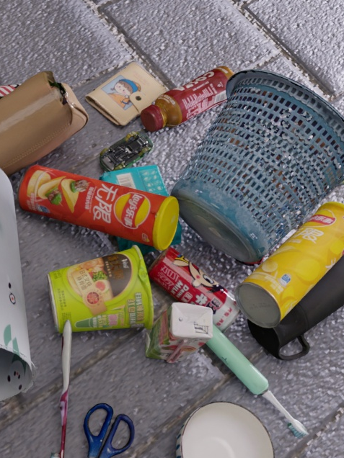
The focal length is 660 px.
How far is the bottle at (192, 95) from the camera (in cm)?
107.0
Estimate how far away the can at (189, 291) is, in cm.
90.9
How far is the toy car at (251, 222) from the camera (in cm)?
98.6
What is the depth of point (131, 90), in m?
1.065
